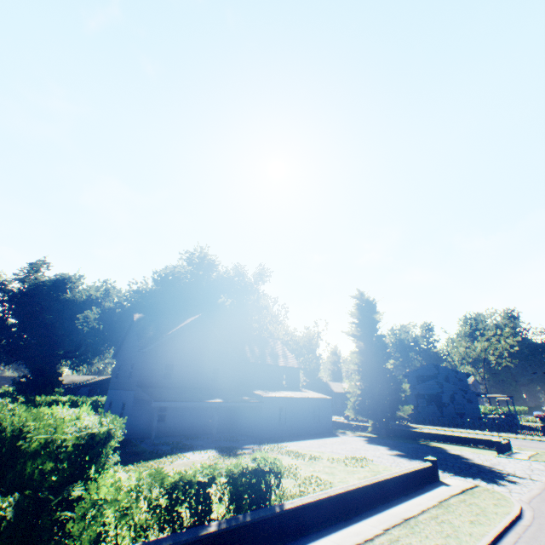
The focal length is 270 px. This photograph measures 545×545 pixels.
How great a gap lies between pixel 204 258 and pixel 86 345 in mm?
39895

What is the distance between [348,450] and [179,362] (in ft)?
54.7

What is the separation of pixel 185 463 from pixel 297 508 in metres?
9.80

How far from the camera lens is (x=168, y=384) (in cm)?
2534

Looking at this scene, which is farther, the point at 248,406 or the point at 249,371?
the point at 249,371

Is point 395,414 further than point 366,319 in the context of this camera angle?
No

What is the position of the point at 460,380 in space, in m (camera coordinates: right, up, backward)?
(35.23, -20.21, -51.12)

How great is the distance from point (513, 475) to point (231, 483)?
54.3 feet

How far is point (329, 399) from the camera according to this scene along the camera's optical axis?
31.4m

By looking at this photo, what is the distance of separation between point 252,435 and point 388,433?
48.4ft

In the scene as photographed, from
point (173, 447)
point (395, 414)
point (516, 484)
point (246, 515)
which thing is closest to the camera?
point (246, 515)

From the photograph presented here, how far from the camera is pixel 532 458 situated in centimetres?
1900

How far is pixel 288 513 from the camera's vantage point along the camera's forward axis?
25.2 feet

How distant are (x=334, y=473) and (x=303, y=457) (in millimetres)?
3538

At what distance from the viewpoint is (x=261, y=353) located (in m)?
34.8

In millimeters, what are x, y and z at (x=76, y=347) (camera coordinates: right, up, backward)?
(-42543, -16334, -59062)

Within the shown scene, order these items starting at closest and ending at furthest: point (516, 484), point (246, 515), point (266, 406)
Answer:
point (246, 515) → point (516, 484) → point (266, 406)

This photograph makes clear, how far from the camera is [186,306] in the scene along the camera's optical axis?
43.7 meters

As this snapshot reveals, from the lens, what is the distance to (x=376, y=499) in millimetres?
10164

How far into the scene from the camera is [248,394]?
27.4 m

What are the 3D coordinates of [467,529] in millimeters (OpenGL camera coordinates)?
(5973, -7847, -8328)

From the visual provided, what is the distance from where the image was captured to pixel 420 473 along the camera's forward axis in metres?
12.5

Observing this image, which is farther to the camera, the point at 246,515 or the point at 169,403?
the point at 169,403
